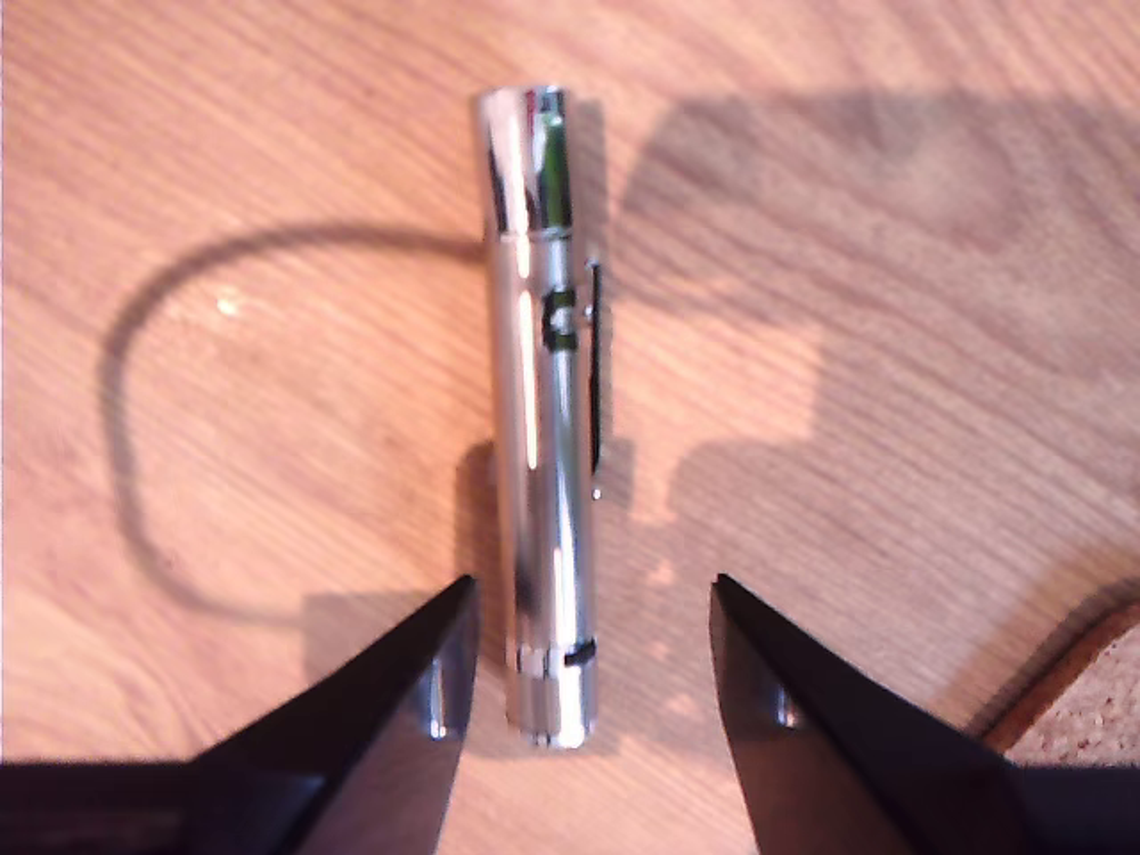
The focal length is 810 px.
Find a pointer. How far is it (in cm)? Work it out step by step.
Pixel: (544, 483)
Edge pixels: (530, 88), (568, 746)
Size in pixels = √((568 − 530)² + (746 − 88)²) = 659 px
True size ≈ 10.9 cm
Distance from the camera = focal length × true size / size in pixels = 810 × 10.9 / 659 = 13.4 cm
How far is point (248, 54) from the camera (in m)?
0.133
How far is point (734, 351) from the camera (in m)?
0.148
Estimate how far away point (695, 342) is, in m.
0.147
